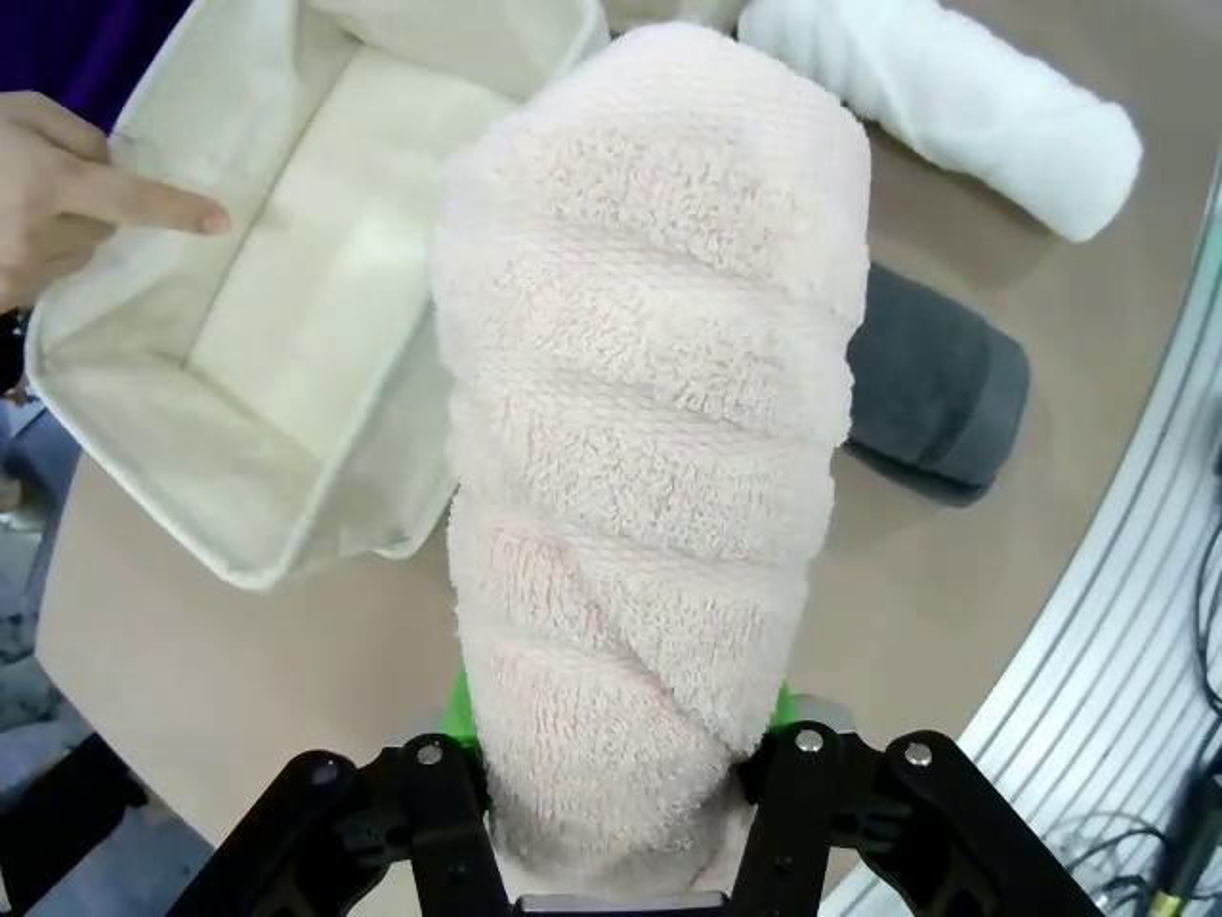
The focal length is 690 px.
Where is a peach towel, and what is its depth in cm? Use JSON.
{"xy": [650, 440], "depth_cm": 8.5}
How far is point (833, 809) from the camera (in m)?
0.085
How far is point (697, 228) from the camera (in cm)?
8.0
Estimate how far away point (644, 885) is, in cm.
10.6
